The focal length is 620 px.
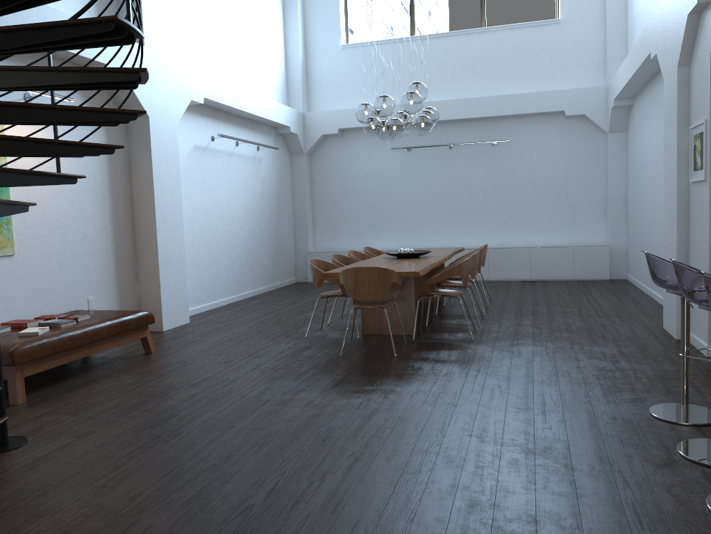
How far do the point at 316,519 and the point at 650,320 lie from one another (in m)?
5.52

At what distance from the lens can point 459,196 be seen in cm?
1174

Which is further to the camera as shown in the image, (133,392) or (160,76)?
(160,76)

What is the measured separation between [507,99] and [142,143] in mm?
6656

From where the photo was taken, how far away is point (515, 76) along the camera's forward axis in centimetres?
1127

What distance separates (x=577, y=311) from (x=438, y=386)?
3716 mm

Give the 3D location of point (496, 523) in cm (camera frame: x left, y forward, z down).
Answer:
(-59, 256, 107)

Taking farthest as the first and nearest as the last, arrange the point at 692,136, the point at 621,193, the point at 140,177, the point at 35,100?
the point at 621,193
the point at 140,177
the point at 35,100
the point at 692,136

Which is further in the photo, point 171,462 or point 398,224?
point 398,224

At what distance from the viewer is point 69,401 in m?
4.61

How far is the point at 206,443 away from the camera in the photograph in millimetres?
3627

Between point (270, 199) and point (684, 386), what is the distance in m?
8.56

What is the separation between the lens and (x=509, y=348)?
578 centimetres

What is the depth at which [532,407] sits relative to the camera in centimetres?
404

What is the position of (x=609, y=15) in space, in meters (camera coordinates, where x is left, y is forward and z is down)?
(-4.33, 10.49, -4.27)

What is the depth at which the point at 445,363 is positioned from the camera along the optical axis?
532 centimetres

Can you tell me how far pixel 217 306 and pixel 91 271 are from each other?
9.18 feet

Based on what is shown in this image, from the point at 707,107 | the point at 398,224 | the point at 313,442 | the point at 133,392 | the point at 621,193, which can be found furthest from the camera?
the point at 398,224

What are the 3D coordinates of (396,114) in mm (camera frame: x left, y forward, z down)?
(-493, 7344, -1818)

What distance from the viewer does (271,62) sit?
1144 centimetres

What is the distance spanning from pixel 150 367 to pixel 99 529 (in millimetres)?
3049

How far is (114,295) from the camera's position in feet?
23.1

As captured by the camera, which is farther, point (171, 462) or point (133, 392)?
point (133, 392)
